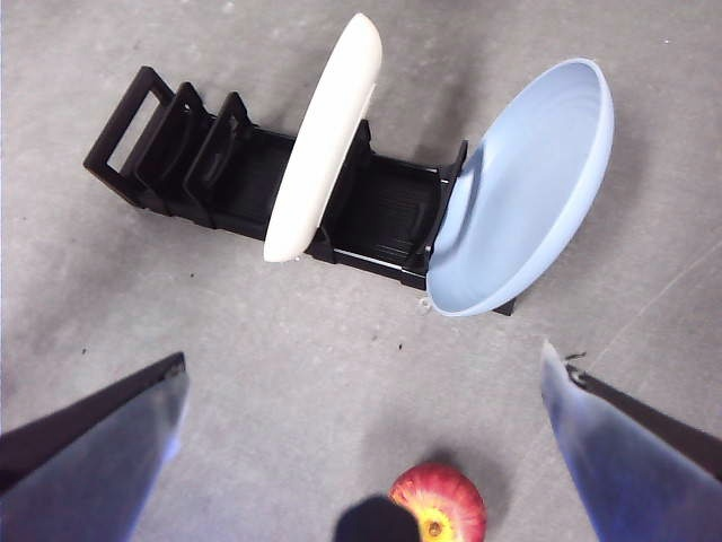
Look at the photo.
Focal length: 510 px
Depth estimate for point (227, 315), please. I need it in centimeters. Tell me briefly. -> Estimated at 47.1cm.
Depth estimate for point (397, 515), please. I need it in centimeters. Tell me briefly. -> Estimated at 15.1cm.
Depth estimate for point (18, 473), please. I need it in centimeters. Tell me briefly. -> Estimated at 6.7cm.
Depth estimate for point (569, 68), please. I need it in centimeters. Tell me briefly. -> Estimated at 32.8cm.
Depth estimate for point (232, 251), please. I need it in centimeters. Tell me briefly. -> Estimated at 49.6cm.
Depth estimate for point (345, 378), please. I need it in centimeters. Tell me briefly. -> Estimated at 43.4cm.
